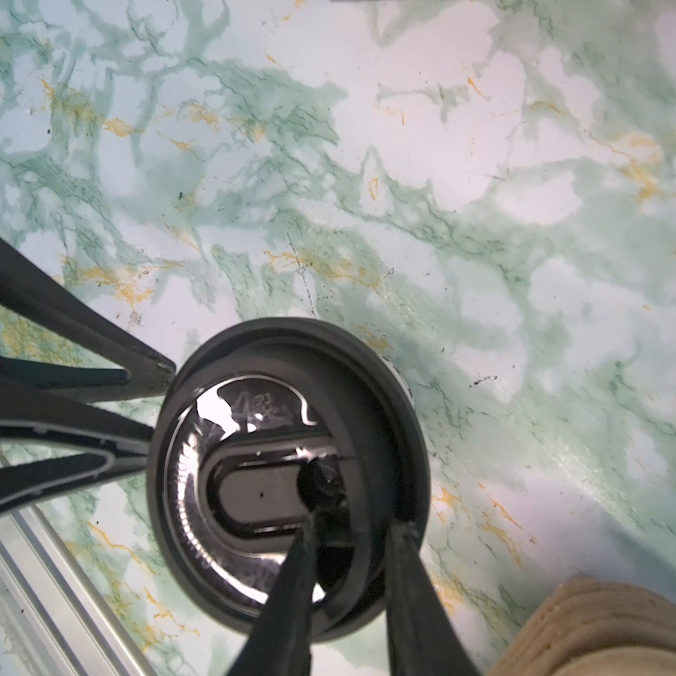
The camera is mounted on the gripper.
From the end effector fingertips to the black round plastic sip lid at (286,362) it is 45 millimetres.
